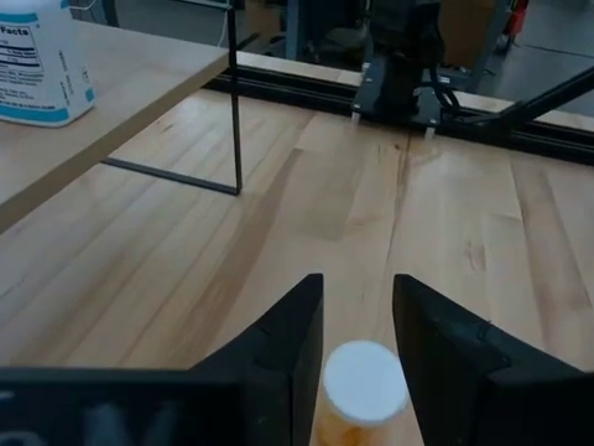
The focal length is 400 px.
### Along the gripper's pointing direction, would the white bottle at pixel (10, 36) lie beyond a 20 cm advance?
no

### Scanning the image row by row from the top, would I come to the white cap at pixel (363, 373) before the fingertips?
No.

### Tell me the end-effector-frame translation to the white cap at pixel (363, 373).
In the end effector's own frame, reaching the white cap at pixel (363, 373) takes a move of 8 mm to the right, 88 mm down and 74 mm forward.

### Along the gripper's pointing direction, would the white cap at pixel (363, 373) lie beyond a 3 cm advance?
yes

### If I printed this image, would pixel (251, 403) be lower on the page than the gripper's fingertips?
Yes.

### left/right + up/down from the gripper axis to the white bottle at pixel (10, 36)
It's 156 mm to the left and 75 mm up.

